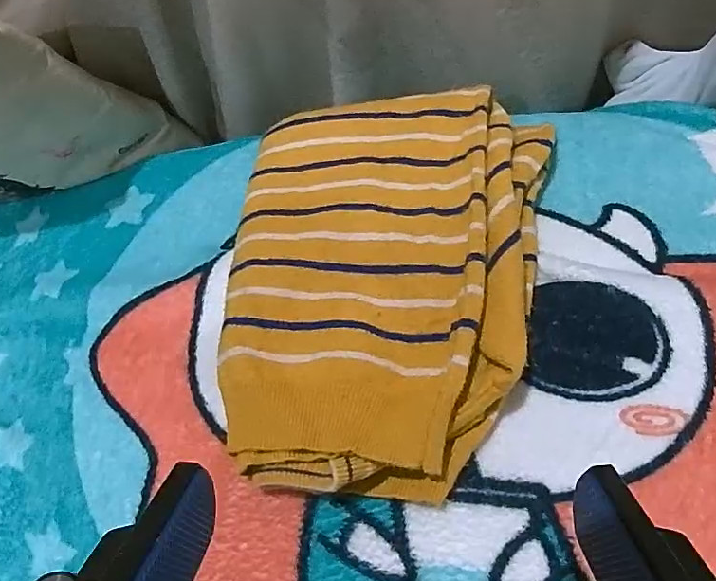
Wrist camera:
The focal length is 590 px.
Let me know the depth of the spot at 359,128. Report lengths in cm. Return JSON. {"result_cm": 40.1}
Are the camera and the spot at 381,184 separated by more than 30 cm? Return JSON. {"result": true}
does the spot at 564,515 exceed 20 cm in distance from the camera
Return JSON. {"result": true}
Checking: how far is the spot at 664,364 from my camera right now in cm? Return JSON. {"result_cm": 30.6}
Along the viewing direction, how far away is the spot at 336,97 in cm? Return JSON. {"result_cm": 53.1}
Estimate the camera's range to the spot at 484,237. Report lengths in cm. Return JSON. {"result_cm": 32.7}
